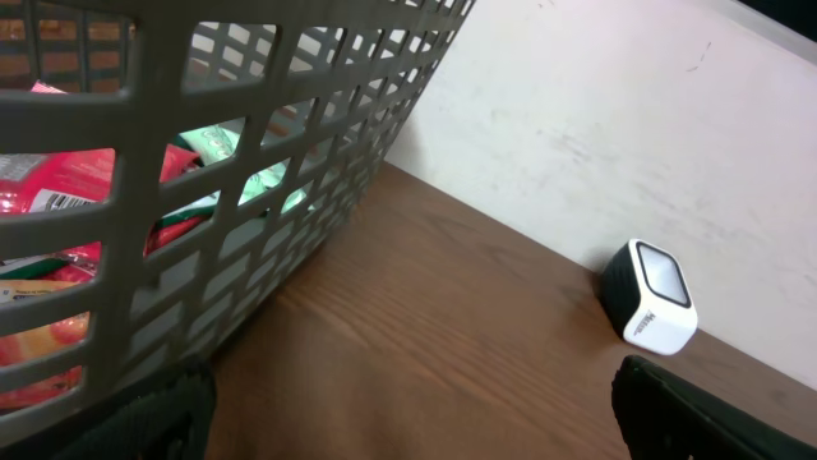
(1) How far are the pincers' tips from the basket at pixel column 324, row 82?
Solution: about 9.5 centimeters
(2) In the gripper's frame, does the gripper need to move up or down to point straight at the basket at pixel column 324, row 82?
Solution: up
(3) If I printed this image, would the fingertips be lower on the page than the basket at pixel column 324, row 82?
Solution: yes
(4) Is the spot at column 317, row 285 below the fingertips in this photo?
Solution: no
